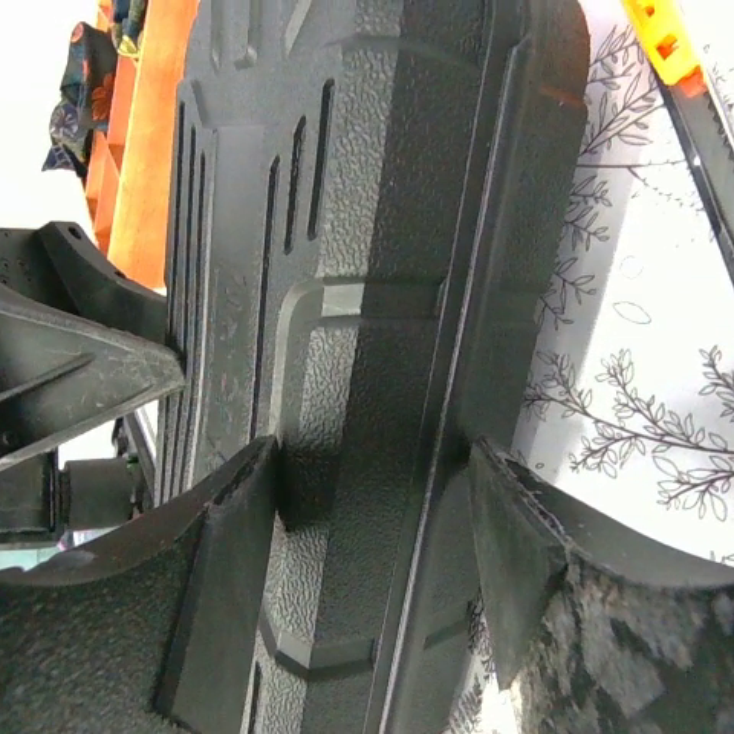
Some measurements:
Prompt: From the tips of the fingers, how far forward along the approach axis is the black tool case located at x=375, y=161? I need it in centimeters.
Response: That'd be 2.2 cm.

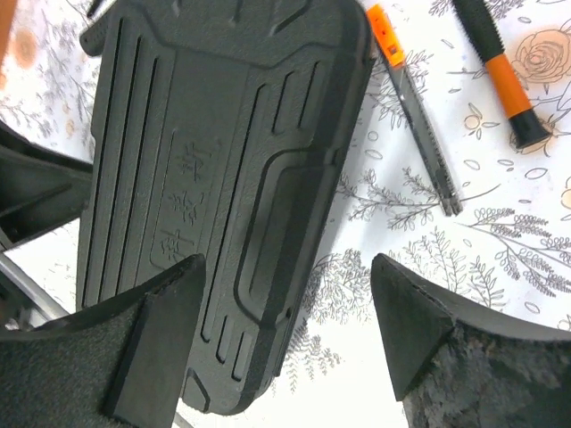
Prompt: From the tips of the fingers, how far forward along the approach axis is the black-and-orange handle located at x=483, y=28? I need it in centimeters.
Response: That'd be 10.7 cm.

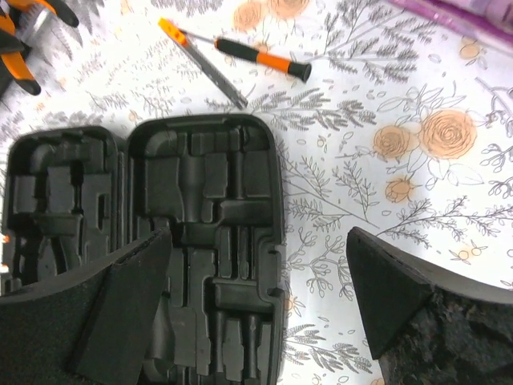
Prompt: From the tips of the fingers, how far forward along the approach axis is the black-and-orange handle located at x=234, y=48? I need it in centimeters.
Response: That'd be 20.2 cm.

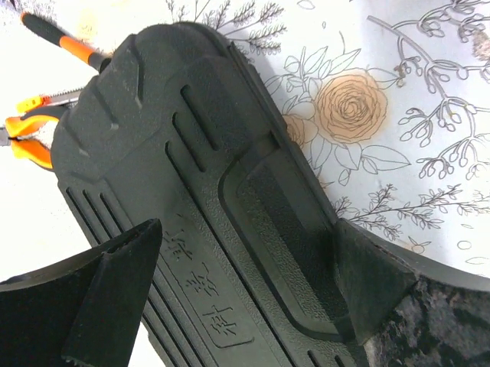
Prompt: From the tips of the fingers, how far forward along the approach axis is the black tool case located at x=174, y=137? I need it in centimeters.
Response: That'd be 2.6 cm.

